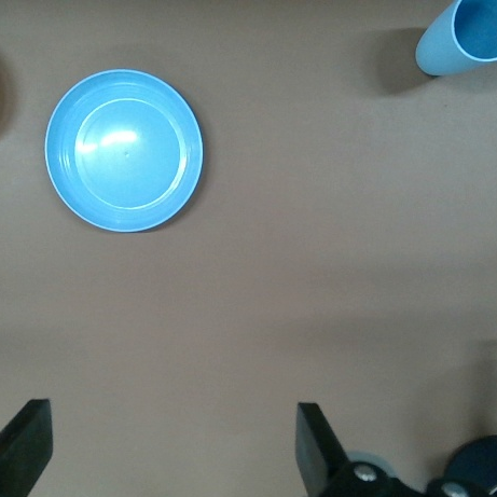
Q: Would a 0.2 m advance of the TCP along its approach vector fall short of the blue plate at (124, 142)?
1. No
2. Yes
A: 2
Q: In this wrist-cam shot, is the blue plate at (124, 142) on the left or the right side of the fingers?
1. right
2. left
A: 2
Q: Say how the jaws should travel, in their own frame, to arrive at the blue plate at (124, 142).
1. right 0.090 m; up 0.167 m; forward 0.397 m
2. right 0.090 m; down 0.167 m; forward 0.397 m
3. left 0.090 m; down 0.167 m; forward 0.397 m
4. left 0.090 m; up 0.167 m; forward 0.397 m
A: 4
